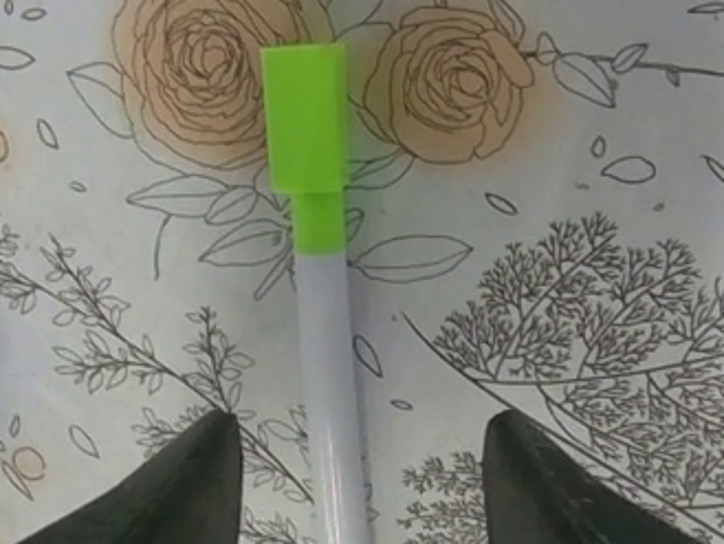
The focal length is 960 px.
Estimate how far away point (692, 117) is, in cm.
15.6
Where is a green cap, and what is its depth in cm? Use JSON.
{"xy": [306, 137], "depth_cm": 15.5}
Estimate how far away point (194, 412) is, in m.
0.187
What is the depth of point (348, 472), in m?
0.178
